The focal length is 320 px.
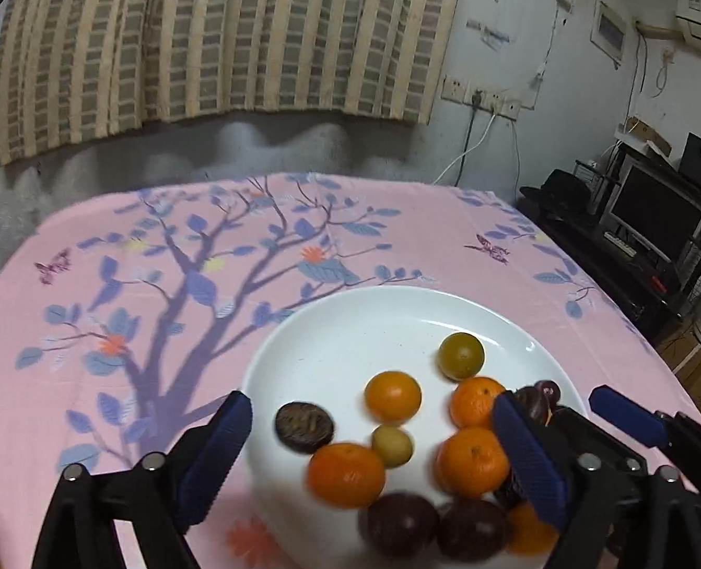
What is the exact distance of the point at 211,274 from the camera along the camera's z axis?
310 millimetres

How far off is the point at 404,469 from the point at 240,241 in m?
0.297

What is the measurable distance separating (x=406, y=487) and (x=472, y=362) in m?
0.105

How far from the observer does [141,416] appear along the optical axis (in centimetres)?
18.0

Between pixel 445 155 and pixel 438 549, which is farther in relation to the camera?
pixel 445 155

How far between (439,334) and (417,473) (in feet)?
0.424

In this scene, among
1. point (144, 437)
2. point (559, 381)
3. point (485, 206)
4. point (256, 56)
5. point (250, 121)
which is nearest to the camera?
point (144, 437)

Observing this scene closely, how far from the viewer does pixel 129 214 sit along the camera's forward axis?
38.8 centimetres

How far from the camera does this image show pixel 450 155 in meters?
1.035

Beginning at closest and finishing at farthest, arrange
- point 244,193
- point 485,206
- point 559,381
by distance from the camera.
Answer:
point 559,381, point 244,193, point 485,206

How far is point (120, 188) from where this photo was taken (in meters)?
0.783

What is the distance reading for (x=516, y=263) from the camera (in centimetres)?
41.9

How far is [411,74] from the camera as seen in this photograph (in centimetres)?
73.9

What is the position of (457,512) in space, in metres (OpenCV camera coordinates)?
(0.054, 0.117, 0.128)

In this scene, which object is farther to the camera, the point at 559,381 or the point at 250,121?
the point at 250,121

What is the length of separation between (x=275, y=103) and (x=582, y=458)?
0.885 metres

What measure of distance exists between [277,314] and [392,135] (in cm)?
86.1

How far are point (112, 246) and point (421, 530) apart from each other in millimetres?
429

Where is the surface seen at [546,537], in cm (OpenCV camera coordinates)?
(10.4, 13.5, 10.7)

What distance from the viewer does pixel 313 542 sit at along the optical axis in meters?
0.125

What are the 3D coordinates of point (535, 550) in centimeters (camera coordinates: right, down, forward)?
(10.1, 14.7, 11.0)

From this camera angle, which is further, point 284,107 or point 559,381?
point 284,107

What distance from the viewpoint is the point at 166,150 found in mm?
776
